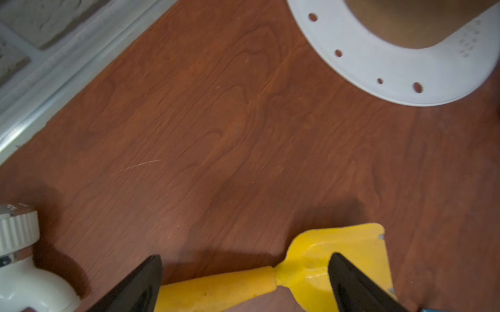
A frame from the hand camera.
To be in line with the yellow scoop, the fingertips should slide 27 mm to the left.
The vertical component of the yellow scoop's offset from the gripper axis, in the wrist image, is 54 mm down.
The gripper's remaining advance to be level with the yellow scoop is 11 mm.
